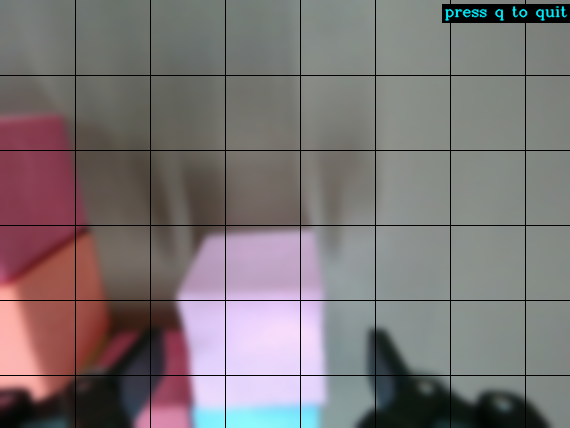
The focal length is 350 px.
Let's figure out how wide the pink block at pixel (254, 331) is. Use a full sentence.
Measured across, the pink block at pixel (254, 331) comes to 55 millimetres.
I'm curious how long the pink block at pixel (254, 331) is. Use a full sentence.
From one end to the other, the pink block at pixel (254, 331) is roughly 82 millimetres.
